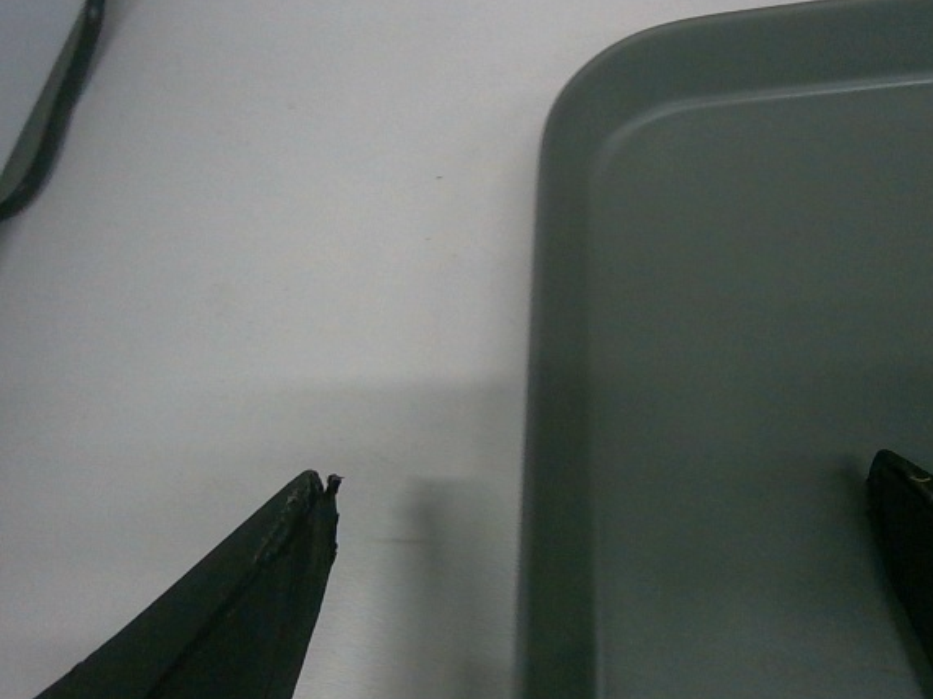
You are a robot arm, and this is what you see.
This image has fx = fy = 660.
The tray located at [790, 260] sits 5.9 cm from the gripper's fingertips.
